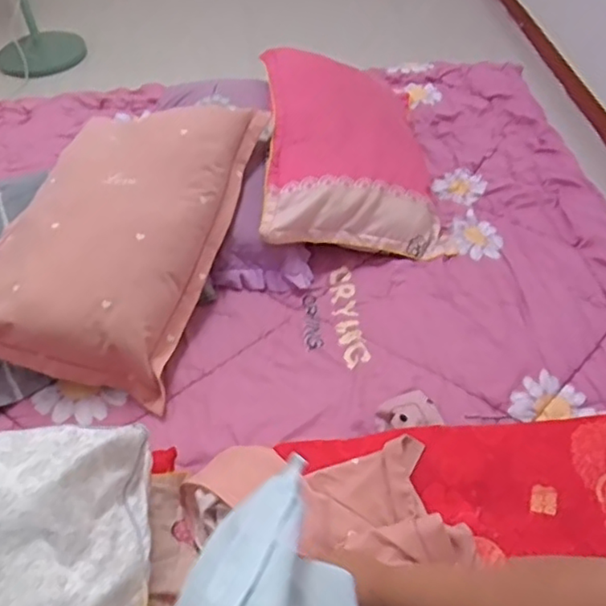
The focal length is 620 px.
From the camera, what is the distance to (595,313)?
1089 millimetres

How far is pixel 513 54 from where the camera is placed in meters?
2.65

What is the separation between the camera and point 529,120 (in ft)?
4.79

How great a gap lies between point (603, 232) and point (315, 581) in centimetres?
97.0

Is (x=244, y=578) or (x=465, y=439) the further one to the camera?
(x=465, y=439)

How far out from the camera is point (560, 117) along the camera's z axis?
2.25 m

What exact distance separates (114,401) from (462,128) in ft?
3.32

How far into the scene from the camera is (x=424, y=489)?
831 millimetres

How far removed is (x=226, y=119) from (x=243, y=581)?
988 mm

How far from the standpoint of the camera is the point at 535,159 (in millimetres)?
1365

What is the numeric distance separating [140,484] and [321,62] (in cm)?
101.0

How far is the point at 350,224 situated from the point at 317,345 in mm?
253

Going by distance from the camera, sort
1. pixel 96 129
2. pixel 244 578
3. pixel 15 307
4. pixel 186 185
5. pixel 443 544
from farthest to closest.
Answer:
1. pixel 96 129
2. pixel 186 185
3. pixel 15 307
4. pixel 443 544
5. pixel 244 578

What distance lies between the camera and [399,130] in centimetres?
135.6

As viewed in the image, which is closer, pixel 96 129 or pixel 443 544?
pixel 443 544

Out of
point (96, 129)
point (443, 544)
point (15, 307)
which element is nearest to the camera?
point (443, 544)

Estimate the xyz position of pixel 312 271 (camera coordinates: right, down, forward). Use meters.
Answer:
(0.018, -0.062, 1.227)

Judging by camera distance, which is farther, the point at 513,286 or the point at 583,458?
the point at 513,286

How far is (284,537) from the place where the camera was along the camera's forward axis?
453 mm

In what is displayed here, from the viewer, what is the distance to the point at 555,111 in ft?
7.46

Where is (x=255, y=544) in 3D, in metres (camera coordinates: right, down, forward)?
(-0.035, 0.175, 0.447)

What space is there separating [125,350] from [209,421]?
6.87 inches

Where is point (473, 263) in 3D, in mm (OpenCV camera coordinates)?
(331, -77, 1207)
